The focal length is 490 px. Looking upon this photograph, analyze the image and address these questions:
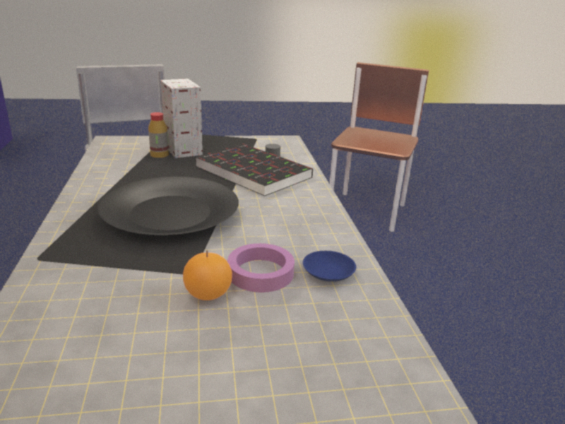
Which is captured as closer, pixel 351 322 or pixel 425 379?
pixel 425 379

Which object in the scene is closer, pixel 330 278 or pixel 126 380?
pixel 126 380

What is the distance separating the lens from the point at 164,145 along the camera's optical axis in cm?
118.4

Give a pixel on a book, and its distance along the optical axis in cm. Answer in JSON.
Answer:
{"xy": [254, 169], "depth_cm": 108.5}

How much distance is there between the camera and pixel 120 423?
494 millimetres

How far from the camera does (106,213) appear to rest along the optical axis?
867mm

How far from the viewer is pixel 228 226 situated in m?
0.887

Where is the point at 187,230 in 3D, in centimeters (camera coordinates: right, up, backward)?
(-16.5, -3.1, -84.5)

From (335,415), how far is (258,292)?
0.769ft

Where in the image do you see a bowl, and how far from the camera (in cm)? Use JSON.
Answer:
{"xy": [329, 266], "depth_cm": 77.4}

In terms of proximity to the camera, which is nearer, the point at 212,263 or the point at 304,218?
the point at 212,263

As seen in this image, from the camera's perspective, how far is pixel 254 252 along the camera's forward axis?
78.0cm

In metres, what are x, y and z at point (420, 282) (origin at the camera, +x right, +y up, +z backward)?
(0.664, -0.338, -2.343)

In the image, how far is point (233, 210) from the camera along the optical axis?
891 millimetres

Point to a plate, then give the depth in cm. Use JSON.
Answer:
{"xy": [168, 205], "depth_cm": 94.3}

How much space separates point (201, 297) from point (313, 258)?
0.203 meters

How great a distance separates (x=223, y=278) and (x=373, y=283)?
0.236 metres

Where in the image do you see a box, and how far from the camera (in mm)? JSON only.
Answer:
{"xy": [182, 116], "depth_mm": 1156}

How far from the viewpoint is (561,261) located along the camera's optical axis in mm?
2590

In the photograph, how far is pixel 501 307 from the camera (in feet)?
7.196
